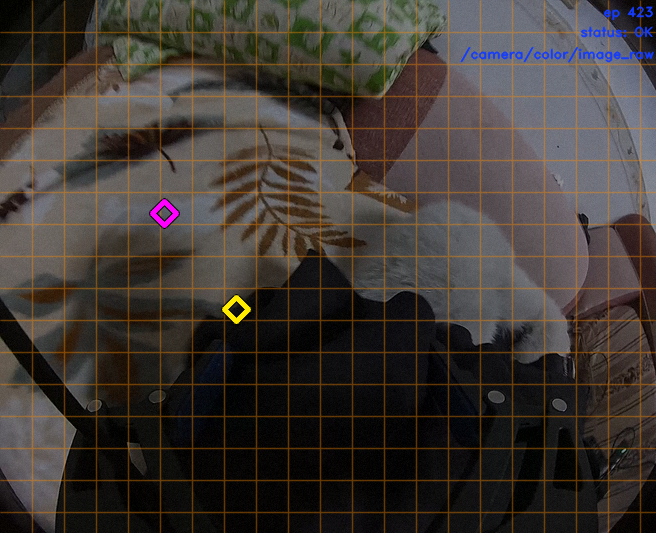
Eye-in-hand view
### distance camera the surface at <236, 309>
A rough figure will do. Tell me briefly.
15 centimetres, roughly.

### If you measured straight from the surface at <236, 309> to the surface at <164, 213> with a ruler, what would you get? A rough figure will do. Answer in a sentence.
I get 9 centimetres.

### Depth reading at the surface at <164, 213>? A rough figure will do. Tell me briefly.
Approximately 16 centimetres.

